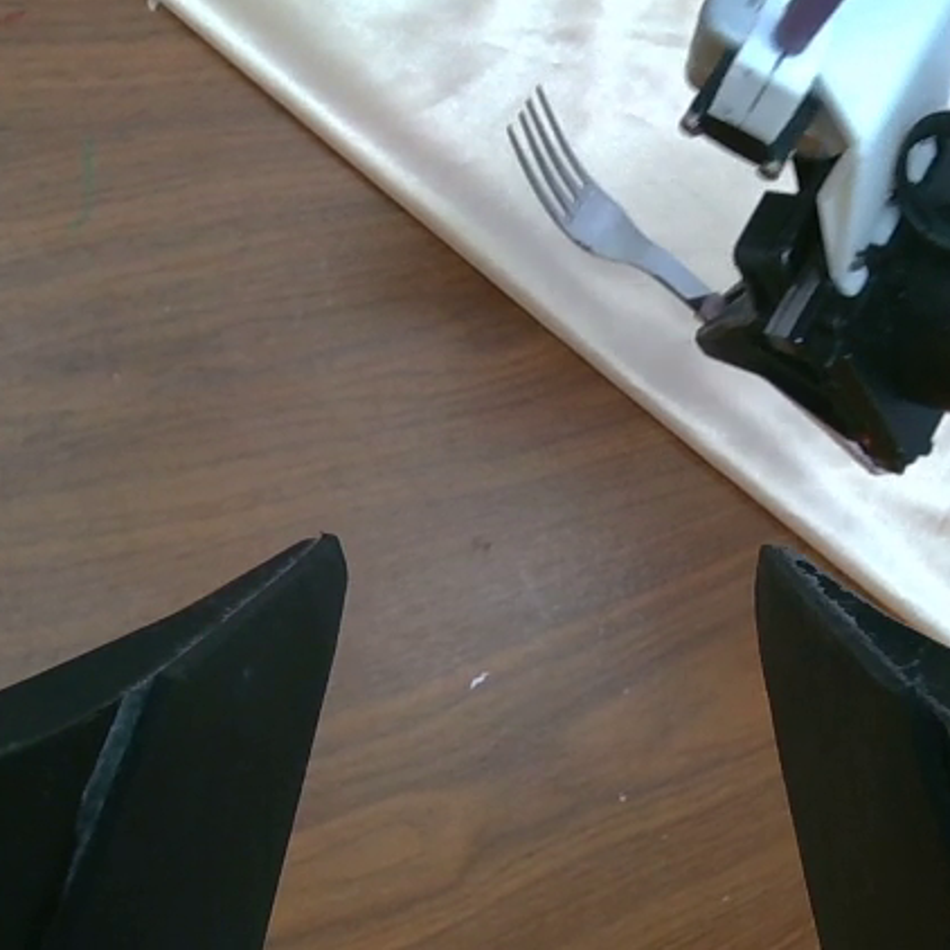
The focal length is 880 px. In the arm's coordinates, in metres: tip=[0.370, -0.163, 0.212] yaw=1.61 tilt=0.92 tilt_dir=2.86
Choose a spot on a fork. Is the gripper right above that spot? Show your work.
Fork: at (577, 205)
Going straight down, the gripper lands at: (362, 486)
Gap right in the picture ≈ 0.078 m
Gap up in the picture ≈ 0.109 m
Picture right, in the arm's axes = (cos(yaw), sin(yaw)) = (cos(1.61), sin(1.61)) = (-0.039, 0.999)
Picture up, in the arm's axes = (-sin(yaw), cos(yaw)) = (-0.999, -0.039)
Move = gap right × picture right + gap up × picture up = 0.078 × (-0.039, 0.999) + 0.109 × (-0.999, -0.039) = (-0.112, 0.074) m
Goal = tip + move = (0.370, -0.163) + (-0.112, 0.074) = (0.258, -0.089) m
Length of the move = √((-0.112)² + 0.074²) = 0.134 m
Lined up (within 0.02 m)? 0.134 ≥ 0.02, so no
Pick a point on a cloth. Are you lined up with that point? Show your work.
Cloth: at (397, 3)
Going straight down, the gripper lands at: (362, 486)
Gap right in the picture ≈ 0.010 m
Gap up in the picture ≈ 0.182 m
Picture right, in the arm's axes = (cos(yaw), sin(yaw)) = (cos(1.61), sin(1.61)) = (-0.039, 0.999)
Picture up, in the arm's axes = (-sin(yaw), cos(yaw)) = (-0.999, -0.039)
Move = gap right × picture right + gap up × picture up = 0.010 × (-0.039, 0.999) + 0.182 × (-0.999, -0.039) = (-0.182, 0.003) m
Goal = tip + move = (0.370, -0.163) + (-0.182, 0.003) = (0.188, -0.160) m
Length of the move = √((-0.182)² + 0.003²) = 0.182 m
Lined up (within 0.02 m)? 0.182 ≥ 0.02, so no
